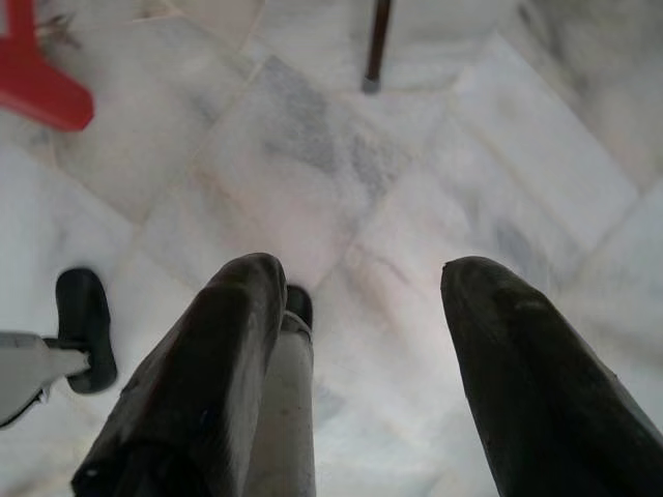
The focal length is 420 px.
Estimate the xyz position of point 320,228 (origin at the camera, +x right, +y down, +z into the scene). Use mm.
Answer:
(-14, -19, 630)

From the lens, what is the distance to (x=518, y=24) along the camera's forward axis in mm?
612

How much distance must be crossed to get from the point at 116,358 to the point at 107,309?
8.0 centimetres

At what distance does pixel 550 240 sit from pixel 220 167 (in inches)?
20.15

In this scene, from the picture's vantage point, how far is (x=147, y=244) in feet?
2.121

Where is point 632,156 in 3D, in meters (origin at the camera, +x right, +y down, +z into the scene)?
(0.448, -0.124, 0.606)

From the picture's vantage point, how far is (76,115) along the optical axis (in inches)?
24.41

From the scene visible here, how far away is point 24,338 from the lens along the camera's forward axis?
464 millimetres

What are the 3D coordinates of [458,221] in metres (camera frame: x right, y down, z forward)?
(0.192, -0.030, 0.618)

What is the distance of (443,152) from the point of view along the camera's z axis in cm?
61.7

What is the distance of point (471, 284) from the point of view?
0.278 feet

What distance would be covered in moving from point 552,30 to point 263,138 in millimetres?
460

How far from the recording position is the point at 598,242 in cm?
61.0

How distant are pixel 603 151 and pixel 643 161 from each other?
6.0 centimetres

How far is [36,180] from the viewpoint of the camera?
65.5cm

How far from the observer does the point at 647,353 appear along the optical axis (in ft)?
1.997

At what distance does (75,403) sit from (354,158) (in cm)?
58.5

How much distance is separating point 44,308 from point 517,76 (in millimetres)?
817
